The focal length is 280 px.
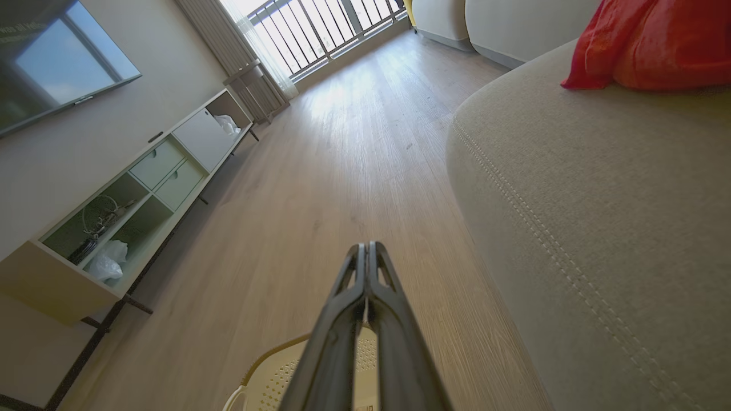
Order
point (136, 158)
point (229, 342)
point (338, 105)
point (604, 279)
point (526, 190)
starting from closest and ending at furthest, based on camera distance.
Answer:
point (604, 279)
point (526, 190)
point (229, 342)
point (136, 158)
point (338, 105)

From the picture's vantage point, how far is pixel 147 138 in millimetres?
1875

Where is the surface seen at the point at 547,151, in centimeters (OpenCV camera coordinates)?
(17.4, -5.1, 26.7)

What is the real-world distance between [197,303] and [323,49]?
10.490 ft

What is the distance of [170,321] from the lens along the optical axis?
108.8cm

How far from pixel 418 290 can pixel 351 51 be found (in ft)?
10.800

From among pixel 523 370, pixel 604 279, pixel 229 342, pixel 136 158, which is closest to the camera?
pixel 604 279

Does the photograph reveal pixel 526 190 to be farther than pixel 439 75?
No

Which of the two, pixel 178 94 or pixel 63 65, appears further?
pixel 178 94

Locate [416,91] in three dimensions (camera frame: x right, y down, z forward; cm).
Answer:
(28.7, -63.5, 157.4)

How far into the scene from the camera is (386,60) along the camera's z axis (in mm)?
2442

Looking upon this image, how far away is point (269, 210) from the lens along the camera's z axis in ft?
4.454

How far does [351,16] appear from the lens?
3.194m

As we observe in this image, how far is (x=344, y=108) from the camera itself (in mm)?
2022

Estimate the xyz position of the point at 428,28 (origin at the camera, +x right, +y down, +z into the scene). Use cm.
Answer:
(44.5, -122.9, 195.0)

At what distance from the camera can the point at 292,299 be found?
32.47 inches

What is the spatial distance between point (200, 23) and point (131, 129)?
1.798 metres

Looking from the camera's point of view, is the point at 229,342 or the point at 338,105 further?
the point at 338,105

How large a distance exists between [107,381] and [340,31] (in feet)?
11.750

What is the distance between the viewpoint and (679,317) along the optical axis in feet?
0.467

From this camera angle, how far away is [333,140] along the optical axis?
165.0 centimetres

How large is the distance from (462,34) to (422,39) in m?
1.021

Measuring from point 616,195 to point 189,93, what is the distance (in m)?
2.972
